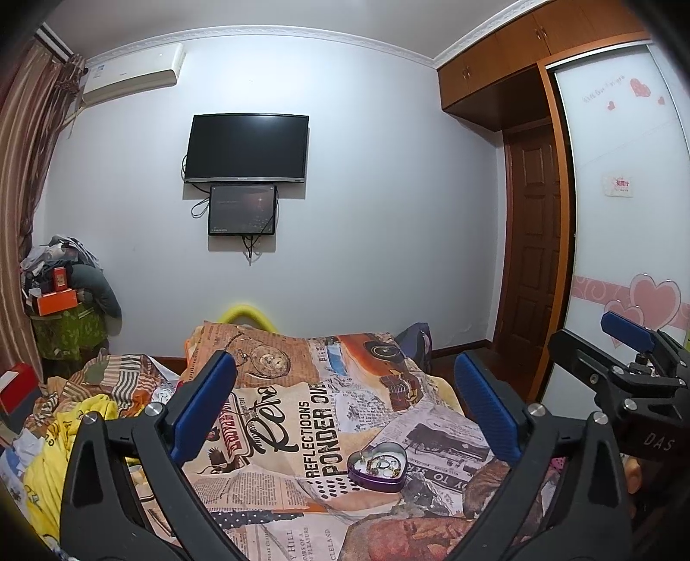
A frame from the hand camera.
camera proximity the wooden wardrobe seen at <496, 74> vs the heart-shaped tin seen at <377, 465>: the heart-shaped tin
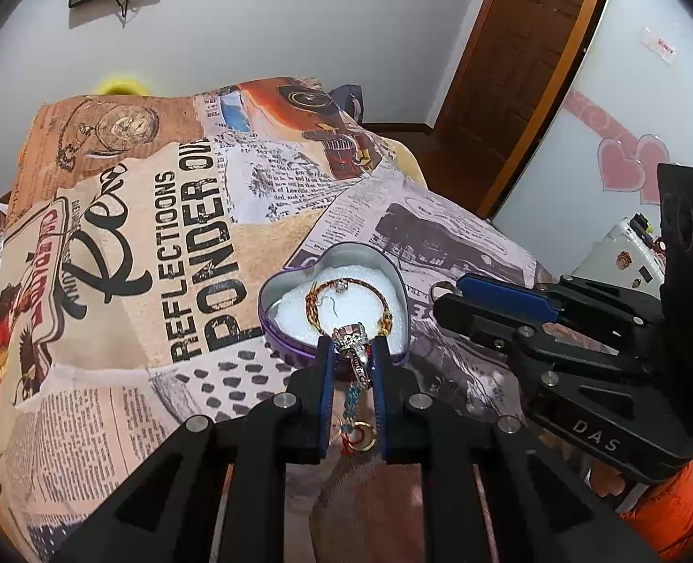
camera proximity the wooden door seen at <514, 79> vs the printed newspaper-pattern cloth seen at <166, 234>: the printed newspaper-pattern cloth
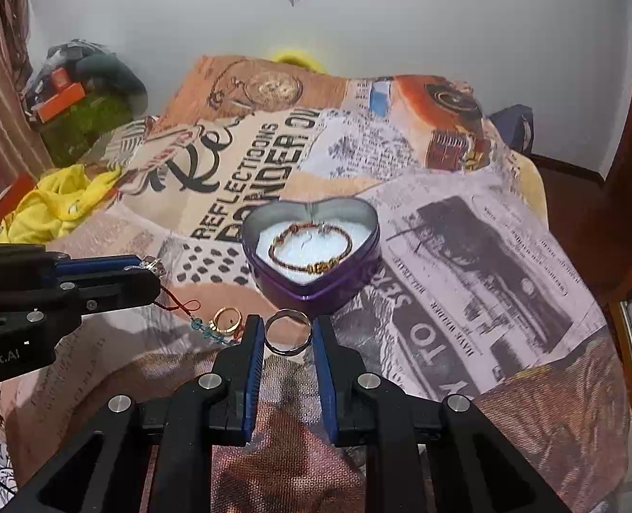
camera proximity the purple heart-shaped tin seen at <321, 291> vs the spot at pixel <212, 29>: the purple heart-shaped tin seen at <321, 291>
